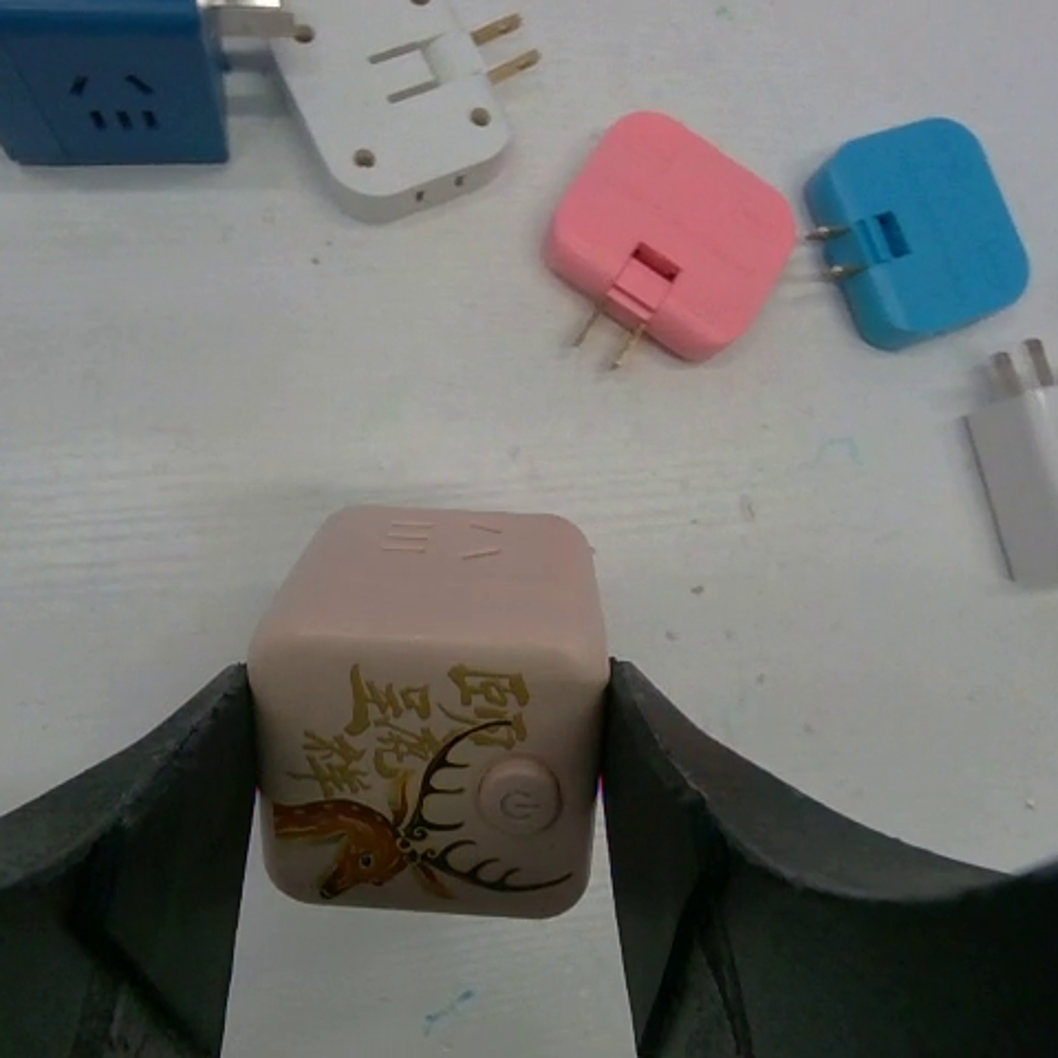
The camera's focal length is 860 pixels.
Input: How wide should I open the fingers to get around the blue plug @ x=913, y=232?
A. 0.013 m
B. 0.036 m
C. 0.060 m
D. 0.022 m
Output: C. 0.060 m
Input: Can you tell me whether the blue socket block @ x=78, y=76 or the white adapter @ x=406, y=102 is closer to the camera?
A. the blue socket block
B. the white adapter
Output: A. the blue socket block
